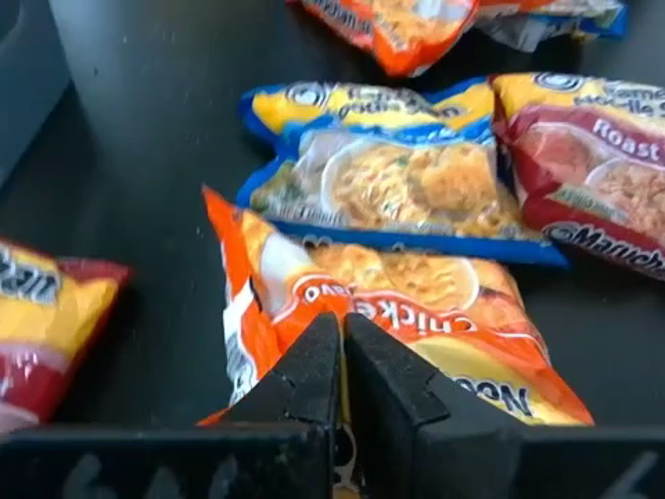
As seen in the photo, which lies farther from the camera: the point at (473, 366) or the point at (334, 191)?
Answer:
The point at (334, 191).
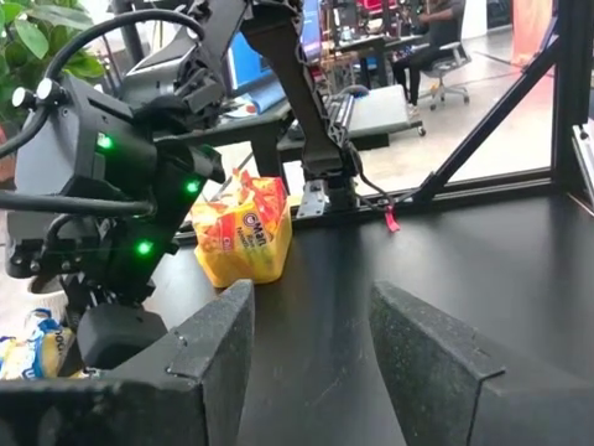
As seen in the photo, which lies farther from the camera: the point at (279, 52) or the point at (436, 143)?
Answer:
The point at (436, 143).
